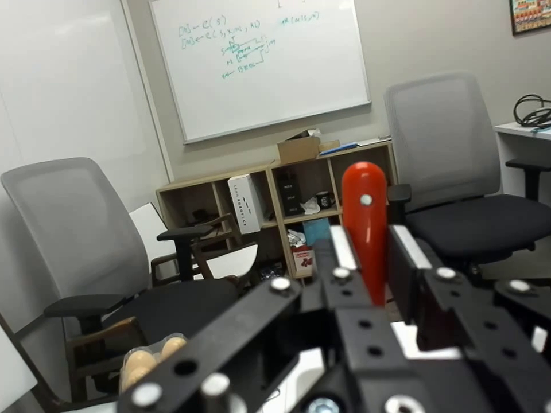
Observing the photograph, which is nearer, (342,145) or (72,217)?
(72,217)

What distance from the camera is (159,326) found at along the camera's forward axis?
1452mm

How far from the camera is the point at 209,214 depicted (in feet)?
10.160

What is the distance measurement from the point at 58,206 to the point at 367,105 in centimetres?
206.1

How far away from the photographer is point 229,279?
6.481 feet

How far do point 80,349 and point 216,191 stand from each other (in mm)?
1735

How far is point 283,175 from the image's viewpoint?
2.932 metres

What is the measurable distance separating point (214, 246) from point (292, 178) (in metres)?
0.692

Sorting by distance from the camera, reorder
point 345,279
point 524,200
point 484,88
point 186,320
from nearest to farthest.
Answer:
point 345,279 < point 186,320 < point 524,200 < point 484,88

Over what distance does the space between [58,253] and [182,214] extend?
5.305ft

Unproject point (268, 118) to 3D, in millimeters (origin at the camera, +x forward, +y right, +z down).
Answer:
(3006, -50, -629)

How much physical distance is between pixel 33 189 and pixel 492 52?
2692 mm

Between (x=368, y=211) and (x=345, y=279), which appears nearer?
(x=345, y=279)

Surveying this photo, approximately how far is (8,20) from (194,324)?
147.4cm

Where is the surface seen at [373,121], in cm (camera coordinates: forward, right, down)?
(289.5, 67.7, -59.1)

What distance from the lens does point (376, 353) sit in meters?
0.087

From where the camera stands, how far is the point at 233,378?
92 mm

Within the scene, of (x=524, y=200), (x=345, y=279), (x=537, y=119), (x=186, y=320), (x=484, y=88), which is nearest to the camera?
(x=345, y=279)

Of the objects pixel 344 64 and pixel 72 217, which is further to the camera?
pixel 344 64

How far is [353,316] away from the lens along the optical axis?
0.327 feet

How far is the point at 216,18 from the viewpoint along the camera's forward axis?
2892 mm

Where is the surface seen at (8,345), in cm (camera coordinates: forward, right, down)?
(125.7, -78.0, 40.6)

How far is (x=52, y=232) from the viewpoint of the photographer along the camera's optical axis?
1.482 meters
